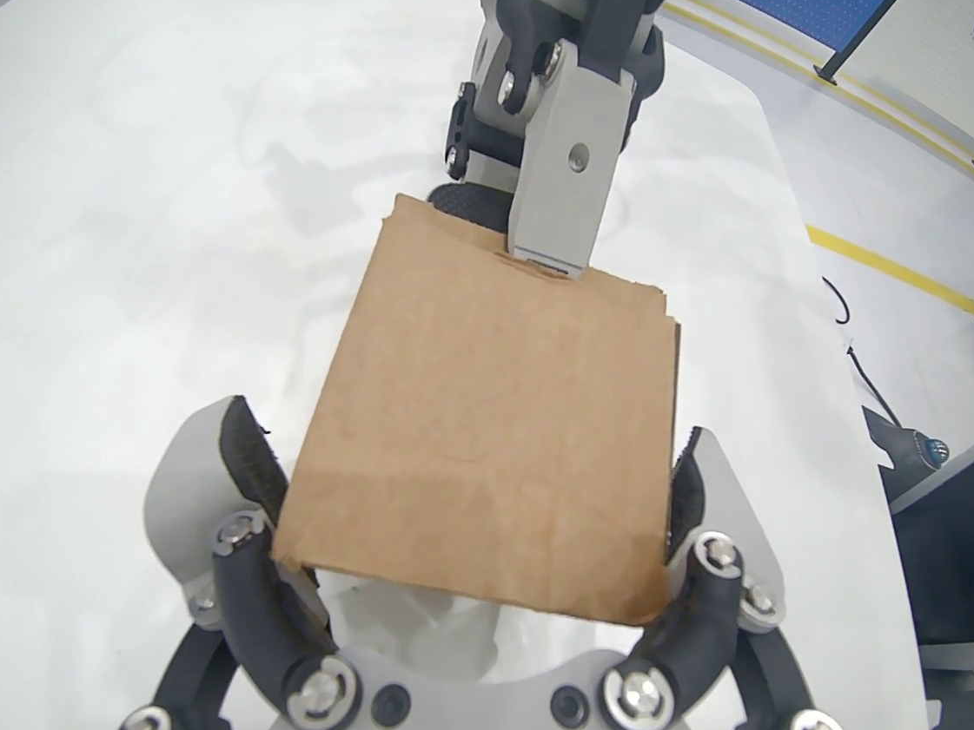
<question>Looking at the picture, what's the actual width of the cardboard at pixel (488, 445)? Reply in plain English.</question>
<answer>Roughly 0.083m.</answer>
